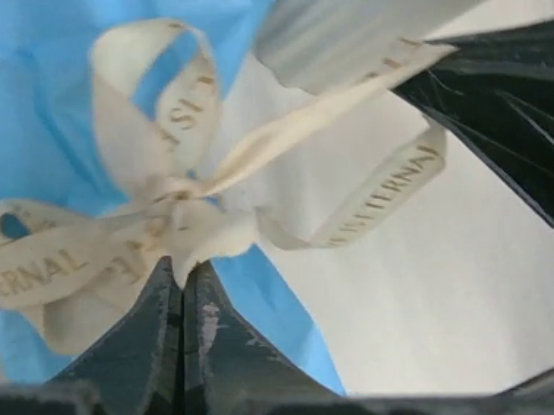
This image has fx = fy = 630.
**which is deeper point (452, 177) or point (241, 111)**
Point (452, 177).

**Please tell me the depth of point (69, 165) as seen from the camera. Roughly is fine.**
Roughly 26 centimeters.

**which one is more distant point (427, 300) or point (89, 25)**
Point (427, 300).

**Between point (143, 358) and point (376, 386), which is nearer the lens?**
Point (143, 358).

**Calculate the distance from point (69, 165) to point (89, 25). Roughly is fine.**
Roughly 6 centimeters.

